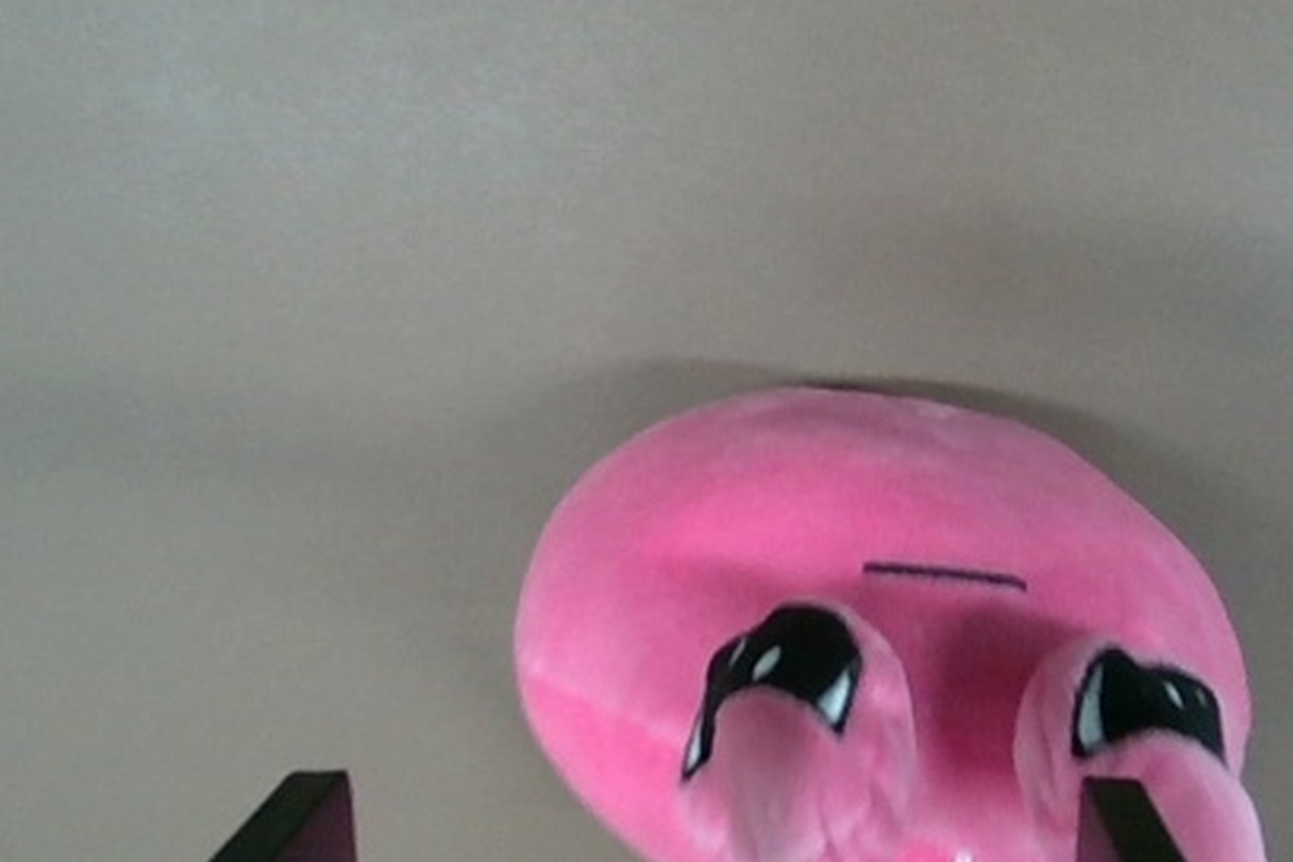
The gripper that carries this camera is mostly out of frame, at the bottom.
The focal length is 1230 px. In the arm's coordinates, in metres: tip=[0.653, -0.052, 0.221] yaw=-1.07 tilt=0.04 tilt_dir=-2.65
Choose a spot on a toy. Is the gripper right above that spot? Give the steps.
Toy: at (841, 638)
Going straight down, the gripper lands at: (733, 708)
Gap right in the image ≈ 0.019 m
Gap up in the image ≈ 0.008 m
Image right, in the arm's axes = (cos(yaw), sin(yaw)) = (cos(-1.07), sin(-1.07)) = (0.480, -0.877)
Image up, in the arm's axes = (-sin(yaw), cos(yaw)) = (0.877, 0.480)
Move = gap right × image right + gap up × image up = 0.019 × (0.480, -0.877) + 0.008 × (0.877, 0.480) = (0.016, -0.013) m
Goal = tip + move = (0.653, -0.052) + (0.016, -0.013) = (0.669, -0.065) m
Distance to move = √(0.016² + (-0.013)²) = 0.021 m
Lined up (within 0.02 m)? 0.021 ≥ 0.02, so no
